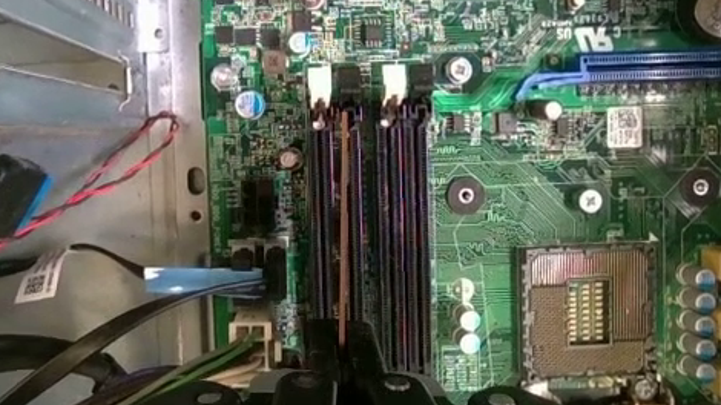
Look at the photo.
To grasp the processor socket, the gripper must open about 42 mm.
The processor socket at column 586, row 310 lies at a distance from the ram at column 344, row 226 of about 86 mm.
